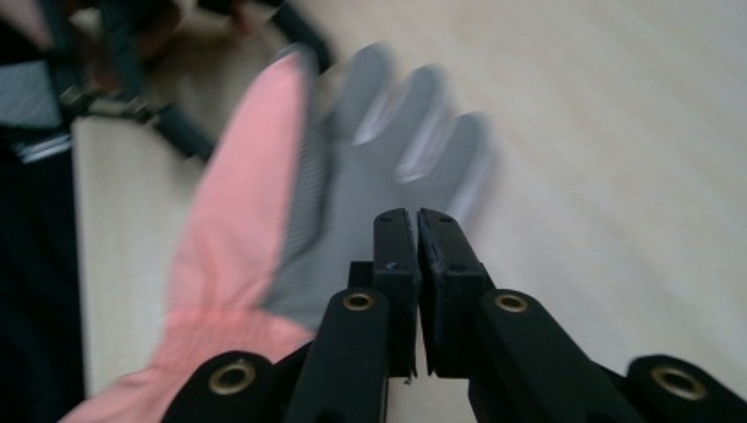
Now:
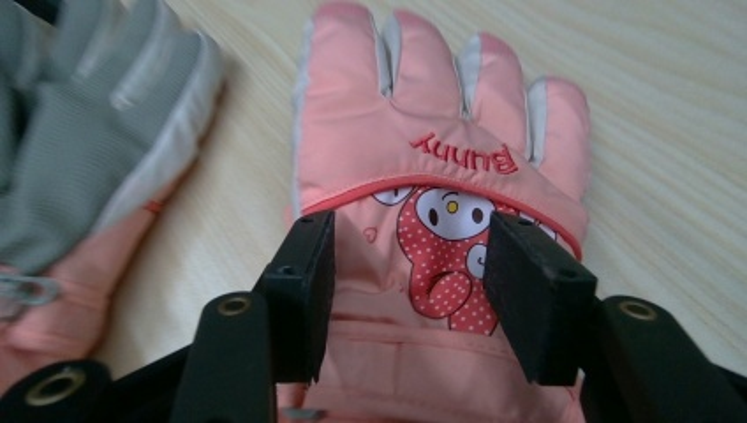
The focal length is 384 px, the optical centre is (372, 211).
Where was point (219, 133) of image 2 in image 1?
[472, 215]
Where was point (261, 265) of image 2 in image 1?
hidden
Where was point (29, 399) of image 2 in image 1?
on the gripper
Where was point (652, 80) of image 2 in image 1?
out of view
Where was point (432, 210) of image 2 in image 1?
out of view
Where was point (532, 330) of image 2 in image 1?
on the gripper
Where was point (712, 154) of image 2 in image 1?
out of view
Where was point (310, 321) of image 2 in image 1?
on the gripper
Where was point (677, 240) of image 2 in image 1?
out of view
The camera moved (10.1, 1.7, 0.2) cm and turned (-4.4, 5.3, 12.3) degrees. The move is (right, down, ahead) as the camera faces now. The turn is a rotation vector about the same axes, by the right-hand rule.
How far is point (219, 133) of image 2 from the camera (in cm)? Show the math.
In image 1: (472, 215)
Lens distortion: small
Without the rotation = (472, 215) rotated by (4.4, -5.3, -12.3) degrees = (431, 169)
Shift in x = 431 − 219 = 212 px
Pixels from centre = 431 − 372 = 59 px
Depth = (focal length × move right − pixels from centre × move ahead) ÷ shift = (384 × 10.1 − 59 × 0.2) ÷ 212 = (3878.4 − 11.8) ÷ 212 = 3866.6 ÷ 212 = 18.2 cm
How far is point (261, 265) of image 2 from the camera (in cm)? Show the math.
In image 1: hidden, so can't triangulate
Estimated depth ≈ 15.3 cm
